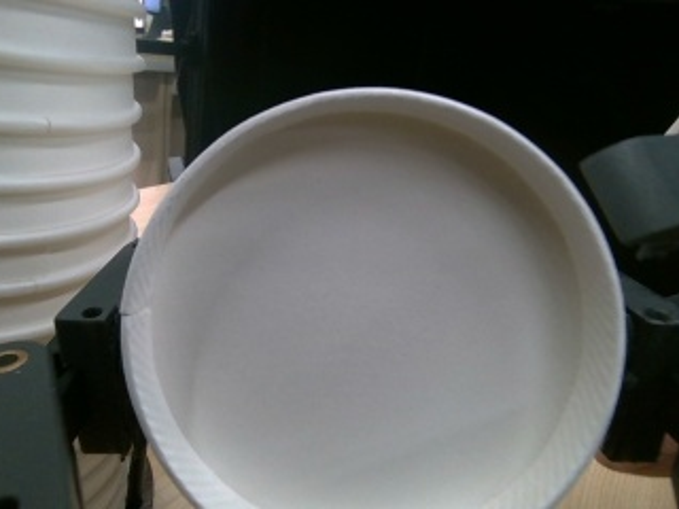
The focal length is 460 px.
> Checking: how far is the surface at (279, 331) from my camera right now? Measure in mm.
80
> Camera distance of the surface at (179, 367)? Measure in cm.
7.6
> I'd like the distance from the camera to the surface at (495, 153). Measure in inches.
3.2
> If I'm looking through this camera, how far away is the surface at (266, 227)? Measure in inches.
3.1
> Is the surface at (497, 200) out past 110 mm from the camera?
No
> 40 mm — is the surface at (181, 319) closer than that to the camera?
No
